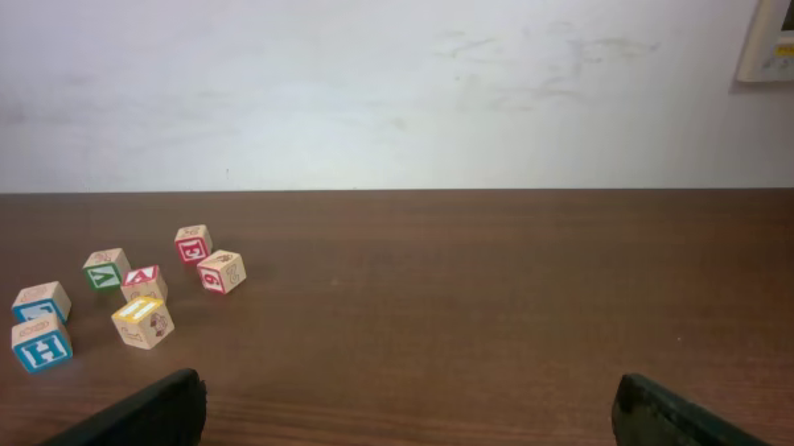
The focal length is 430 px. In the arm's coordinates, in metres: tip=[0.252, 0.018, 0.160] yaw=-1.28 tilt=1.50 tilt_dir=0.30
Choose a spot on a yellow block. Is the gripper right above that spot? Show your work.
Yellow block: pixel (142, 305)
Spot straight below the gripper: below the image
Gap right in the image ≈ -0.237 m
Gap up in the image ≈ 0.221 m
Image right, in the arm's axes = (cos(yaw), sin(yaw)) = (cos(-1.28), sin(-1.28)) = (0.287, -0.958)
Image up, in the arm's axes = (-sin(yaw), cos(yaw)) = (0.958, 0.287)
Move = gap right · image right + gap up · image up = -0.237 · (0.287, -0.958) + 0.221 · (0.958, 0.287) = (0.144, 0.290) m
Target = tip + move = (0.252, 0.018) + (0.144, 0.290) = (0.396, 0.308) m
Distance to move = √(0.144² + 0.290²) = 0.324 m
Lined up (within 0.02 m)? 0.324 ≥ 0.02, so no
